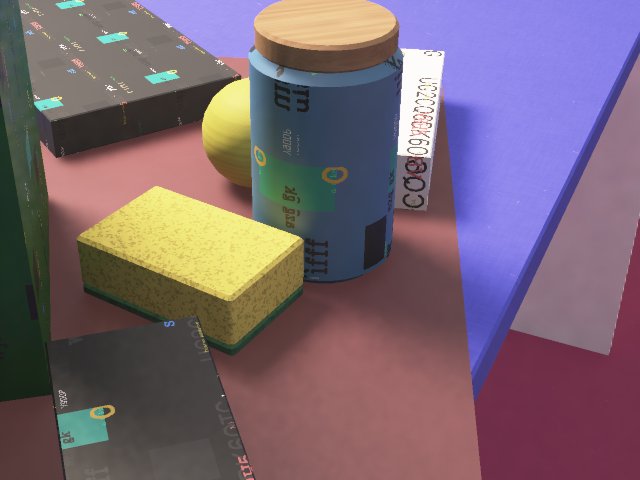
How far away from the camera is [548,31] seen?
0.913 m

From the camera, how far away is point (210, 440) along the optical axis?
1.201ft

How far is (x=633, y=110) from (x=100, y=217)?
90.9cm

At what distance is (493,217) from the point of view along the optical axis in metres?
0.642

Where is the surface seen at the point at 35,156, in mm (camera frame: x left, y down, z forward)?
(162, -47, 574)

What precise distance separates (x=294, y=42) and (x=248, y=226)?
10.9 cm

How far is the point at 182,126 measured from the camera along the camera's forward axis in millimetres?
742

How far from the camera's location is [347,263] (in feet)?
1.855

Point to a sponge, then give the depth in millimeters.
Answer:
(193,266), 524 millimeters

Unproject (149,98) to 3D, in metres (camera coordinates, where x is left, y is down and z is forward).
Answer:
(0.121, -0.100, 0.716)

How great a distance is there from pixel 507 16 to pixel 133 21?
347 millimetres

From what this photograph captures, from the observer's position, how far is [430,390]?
0.502 metres

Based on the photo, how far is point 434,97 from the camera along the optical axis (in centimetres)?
69.6

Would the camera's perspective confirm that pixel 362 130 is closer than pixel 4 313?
No

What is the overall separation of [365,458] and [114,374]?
130 millimetres

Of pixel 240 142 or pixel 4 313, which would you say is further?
pixel 240 142

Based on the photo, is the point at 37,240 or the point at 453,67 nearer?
the point at 37,240

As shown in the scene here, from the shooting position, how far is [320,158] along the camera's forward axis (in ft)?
1.729
